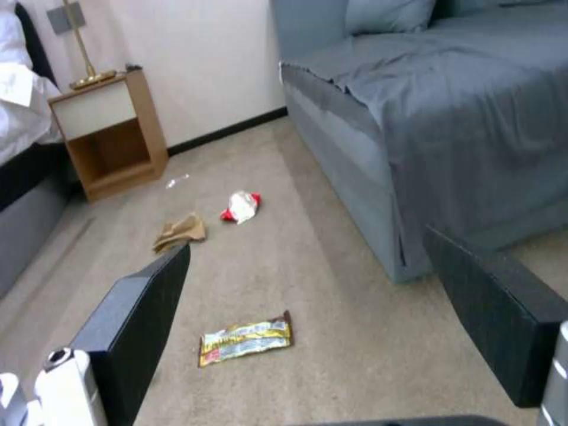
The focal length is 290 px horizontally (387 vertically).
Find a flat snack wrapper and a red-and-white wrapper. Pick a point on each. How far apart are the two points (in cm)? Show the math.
Flat snack wrapper: at (245, 341), depth: about 60.7 cm
Red-and-white wrapper: at (241, 206), depth: about 104.1 cm
Offset in the image plane: about 22.6 cm
Depth offset = 104.1 - 60.7 = 43.4 cm
Straight-line distance = sqrt(offset in the image plane^2 + depth offset^2) = sqrt(22.6^2 + 43.4^2) = 48.9 cm
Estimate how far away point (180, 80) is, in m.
1.800
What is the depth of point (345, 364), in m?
0.532
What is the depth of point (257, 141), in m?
1.714
